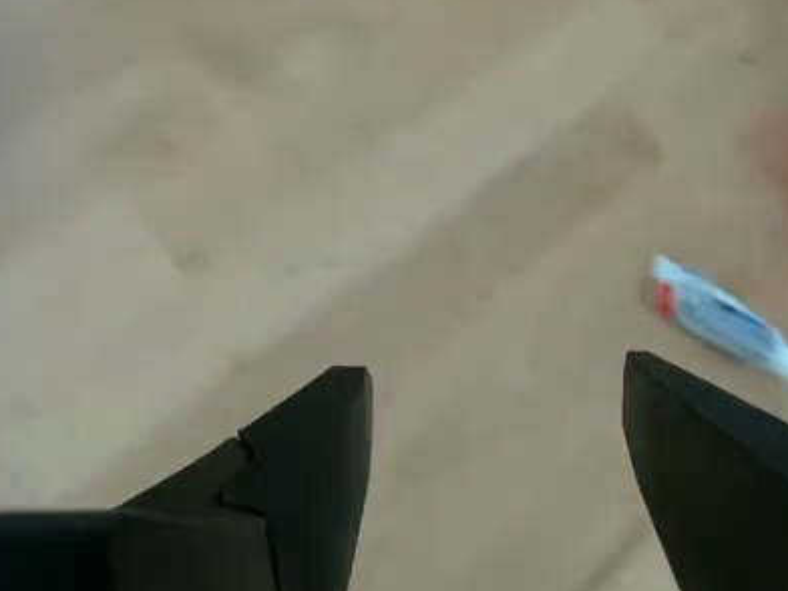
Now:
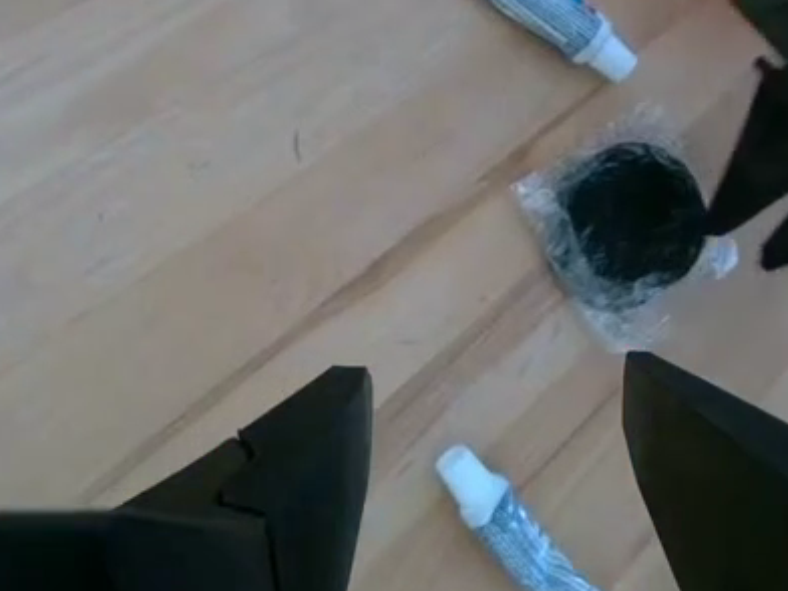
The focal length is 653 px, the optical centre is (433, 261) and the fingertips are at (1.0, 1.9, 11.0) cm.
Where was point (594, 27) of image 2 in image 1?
[769, 345]
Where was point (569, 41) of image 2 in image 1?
[750, 357]
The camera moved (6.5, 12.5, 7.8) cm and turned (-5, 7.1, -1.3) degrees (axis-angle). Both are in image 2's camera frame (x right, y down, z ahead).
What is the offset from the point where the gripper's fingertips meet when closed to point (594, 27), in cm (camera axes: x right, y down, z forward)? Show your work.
Same point in image 1: (769, 345)
Lens distortion: small
With the camera's turn undone = (769, 345) rotated by (5, -7.1, 1.3) degrees = (669, 291)
Shift in y = 291 - 27 = 264 px
Pixels from centre = 291 - 261 = 30 px
Depth = (focal length * move down - pixels from centre * move ahead) / shift = (653 * 12.5 - 30 * 7.8) / 264 = (8162.5 - 234) / 264 = 7928.5 / 264 = 30.0 cm
Right of the camera = (x - centre x) * depth / focal length = (594 - 433) * 30.0 / 653 = 7.4 cm
Down from the camera = (y - centre y) * depth / focal length = (27 - 261) * 30.0 / 653 = -10.8 cm
Offset = (right, down, depth) - fingertips = (7.4, -10.8, 30.0) - (1.0, 1.9, 11.0) = (6.4, -12.7, 19.0) cm
Between the fingers? no
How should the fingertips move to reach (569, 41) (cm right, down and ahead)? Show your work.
Same point in image 1: (750, 357)
Lens distortion: small
With the camera's turn undone = (750, 357) rotated by (5, -7.1, 1.3) degrees = (651, 302)
Shift in y = 302 - 41 = 261 px
Pixels from centre = 302 - 261 = 41 px
Depth = (focal length * move down - pixels from centre * move ahead) / shift = (653 * 12.5 - 41 * 7.8) / 261 = (8162.5 - 319.8) / 261 = 7842.7 / 261 = 30.0 cm
Right of the camera = (x - centre x) * depth / focal length = (569 - 433) * 30.0 / 653 = 6.2 cm
Down from the camera = (y - centre y) * depth / focal length = (41 - 261) * 30.0 / 653 = -10.1 cm
Offset = (right, down, depth) - fingertips = (6.2, -10.1, 30.0) - (1.0, 1.9, 11.0) = (5.2, -12.0, 19.0) cm
Between the fingers? no
